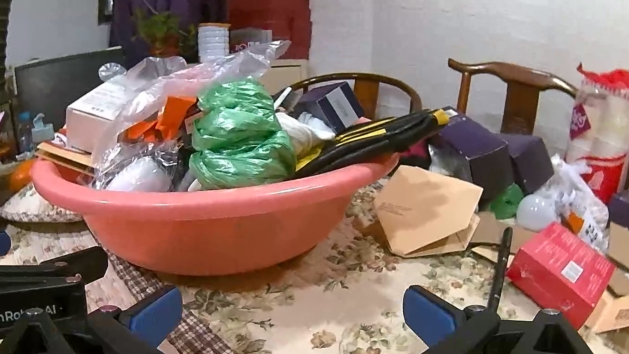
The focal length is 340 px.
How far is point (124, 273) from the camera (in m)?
0.28
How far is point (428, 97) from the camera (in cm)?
135.4
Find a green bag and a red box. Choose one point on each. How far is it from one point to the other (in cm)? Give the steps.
Green bag: at (242, 145), depth ~ 20.8 cm
Red box: at (559, 271), depth ~ 21.6 cm
Offset across the image ~ 26.5 cm
Depth offset = 21.6 - 20.8 = 0.8 cm
Distance = sqrt(offset across the image**2 + depth offset**2) = sqrt(26.5**2 + 0.8**2) = 26.5 cm
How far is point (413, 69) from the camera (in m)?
1.35
